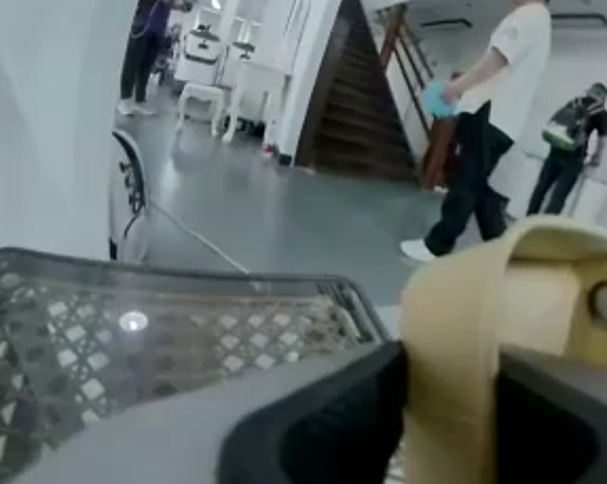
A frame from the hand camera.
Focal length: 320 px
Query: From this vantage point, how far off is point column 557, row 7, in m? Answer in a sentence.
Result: By my estimate, point column 557, row 7 is 2.25m from the camera.
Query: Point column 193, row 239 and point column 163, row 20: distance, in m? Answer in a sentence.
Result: Point column 193, row 239 and point column 163, row 20 sit about 2.62m from each other.
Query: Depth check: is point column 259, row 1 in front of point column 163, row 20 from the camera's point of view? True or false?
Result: False
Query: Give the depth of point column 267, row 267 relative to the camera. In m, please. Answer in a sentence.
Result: Looking through the camera, point column 267, row 267 is about 1.26m away.
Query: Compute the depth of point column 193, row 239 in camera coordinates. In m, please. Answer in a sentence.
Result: From the viewpoint of this photo, point column 193, row 239 is 1.33m away.
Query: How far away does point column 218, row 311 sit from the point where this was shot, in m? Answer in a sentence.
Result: Seen from the camera, point column 218, row 311 lies at a depth of 0.49m.
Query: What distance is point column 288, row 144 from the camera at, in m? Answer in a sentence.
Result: Point column 288, row 144 has a depth from the camera of 2.54m.
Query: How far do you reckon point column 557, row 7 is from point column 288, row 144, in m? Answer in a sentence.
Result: The distance of point column 557, row 7 from point column 288, row 144 is about 3.49m.
